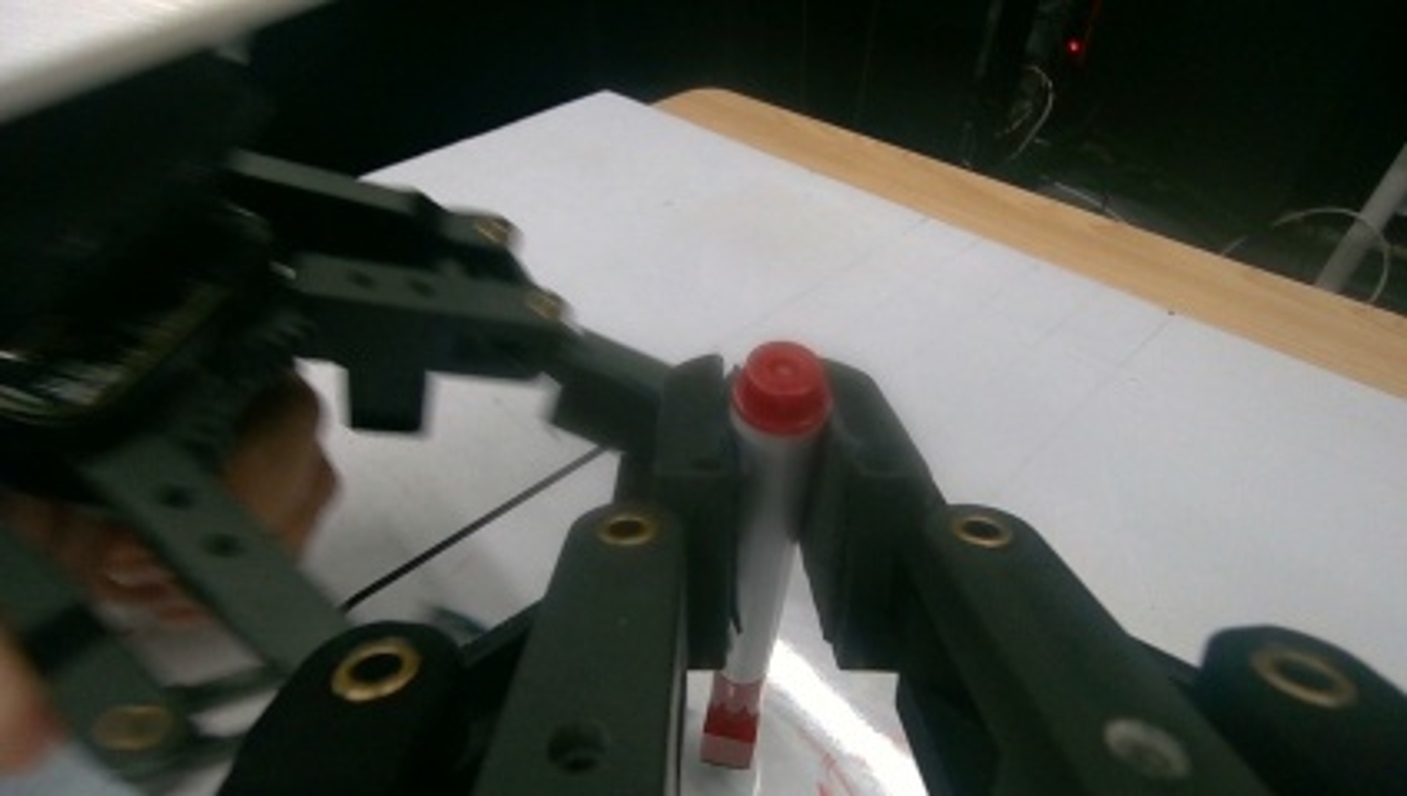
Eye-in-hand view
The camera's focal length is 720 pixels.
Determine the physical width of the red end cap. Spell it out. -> one centimetre
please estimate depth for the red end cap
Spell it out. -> eight centimetres
